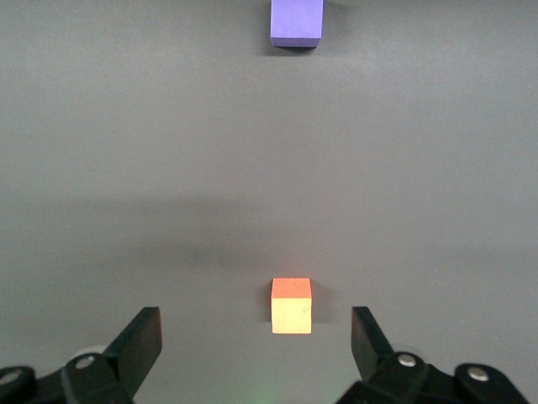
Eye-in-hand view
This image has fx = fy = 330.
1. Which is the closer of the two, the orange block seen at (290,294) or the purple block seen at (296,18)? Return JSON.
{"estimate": "purple block"}
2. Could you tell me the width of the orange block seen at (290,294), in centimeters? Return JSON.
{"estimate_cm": 5.9}
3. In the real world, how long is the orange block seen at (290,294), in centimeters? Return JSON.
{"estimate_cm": 8.3}
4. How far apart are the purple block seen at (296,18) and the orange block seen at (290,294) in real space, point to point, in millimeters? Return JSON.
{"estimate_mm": 373}
